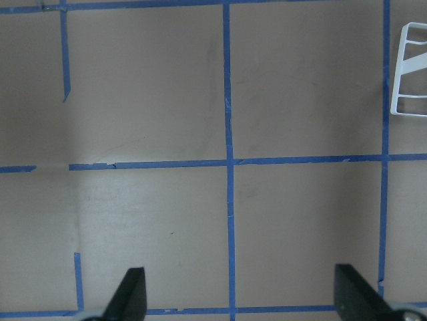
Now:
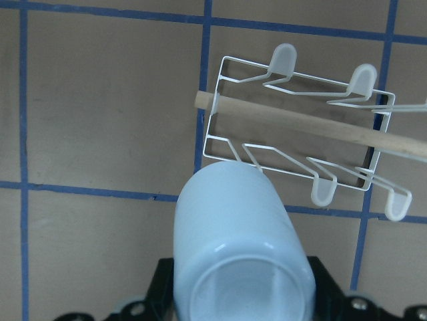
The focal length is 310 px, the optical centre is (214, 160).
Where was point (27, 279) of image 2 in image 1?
[233, 250]
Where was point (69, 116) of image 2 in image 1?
[268, 93]
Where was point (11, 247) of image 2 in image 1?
[218, 220]
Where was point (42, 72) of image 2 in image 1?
[243, 57]
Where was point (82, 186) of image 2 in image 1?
[282, 157]
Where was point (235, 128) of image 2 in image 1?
[418, 88]
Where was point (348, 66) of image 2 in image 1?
out of view
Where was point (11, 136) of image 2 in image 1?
[216, 117]
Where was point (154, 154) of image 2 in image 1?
[346, 120]
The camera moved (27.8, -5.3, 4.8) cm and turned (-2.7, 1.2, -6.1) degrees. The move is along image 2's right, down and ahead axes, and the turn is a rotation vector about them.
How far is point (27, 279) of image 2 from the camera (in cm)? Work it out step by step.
Match in image 1: (233, 250)
Lens distortion: small
Without the rotation = (233, 250) rotated by (2.7, -1.2, 6.1) degrees = (218, 235)
Shift in x = 218 - 27 = 191 px
Pixels from centre = 218 - 214 = 4 px
Depth = (focal length × move right - pixels from centre × move ahead) / shift = (310 × 27.8 - 4 × 4.8) / 191 = (8618 - 19.2) / 191 = 8598.8 / 191 = 45.0 cm
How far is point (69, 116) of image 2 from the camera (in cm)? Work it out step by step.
Match in image 1: (268, 93)
Lens distortion: small
Without the rotation = (268, 93) rotated by (2.7, -1.2, 6.1) degrees = (270, 84)
Shift in x = 270 - 69 = 201 px
Pixels from centre = 270 - 214 = 56 px
Depth = (focal length × move right - pixels from centre × move ahead) / shift = (310 × 27.8 - 56 × 4.8) / 201 = (8618 - 268.8) / 201 = 8349.2 / 201 = 41.5 cm
